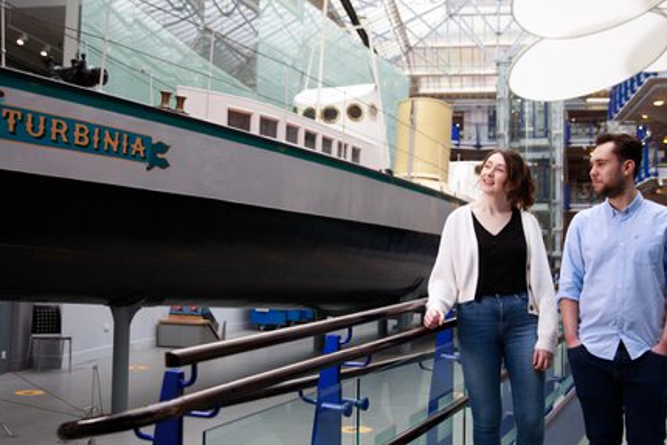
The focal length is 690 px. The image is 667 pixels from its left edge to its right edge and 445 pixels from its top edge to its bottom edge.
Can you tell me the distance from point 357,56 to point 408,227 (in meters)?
7.45

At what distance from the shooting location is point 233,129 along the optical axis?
5718 millimetres

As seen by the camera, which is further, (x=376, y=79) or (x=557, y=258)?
(x=557, y=258)

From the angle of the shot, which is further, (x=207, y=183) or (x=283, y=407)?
(x=207, y=183)

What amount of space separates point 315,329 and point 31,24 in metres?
9.40

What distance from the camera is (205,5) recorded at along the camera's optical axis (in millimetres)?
10900

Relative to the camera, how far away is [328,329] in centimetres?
228

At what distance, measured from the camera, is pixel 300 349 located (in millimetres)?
11113

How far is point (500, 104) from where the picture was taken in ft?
46.3

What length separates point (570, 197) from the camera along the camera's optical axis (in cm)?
3470

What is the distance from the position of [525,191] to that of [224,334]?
1077 centimetres

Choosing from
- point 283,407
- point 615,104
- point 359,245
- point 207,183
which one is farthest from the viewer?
point 615,104

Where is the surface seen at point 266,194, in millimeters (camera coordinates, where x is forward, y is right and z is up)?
(6000, -586, 243)

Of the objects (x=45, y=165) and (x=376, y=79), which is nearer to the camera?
(x=45, y=165)

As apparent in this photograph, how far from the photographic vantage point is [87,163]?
4783 mm

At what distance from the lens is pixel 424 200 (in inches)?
353

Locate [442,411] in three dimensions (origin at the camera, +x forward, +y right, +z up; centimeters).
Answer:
(282, 45, -78)

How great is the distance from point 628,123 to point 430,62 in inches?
451

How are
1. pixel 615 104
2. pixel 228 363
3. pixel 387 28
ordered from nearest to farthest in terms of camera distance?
pixel 228 363 < pixel 615 104 < pixel 387 28

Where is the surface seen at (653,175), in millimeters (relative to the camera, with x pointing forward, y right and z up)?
(20967, 9953, 1445)

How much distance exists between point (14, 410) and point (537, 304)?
6.12 meters

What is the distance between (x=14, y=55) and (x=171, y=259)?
6.61 metres

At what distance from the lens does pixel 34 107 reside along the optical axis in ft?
14.9
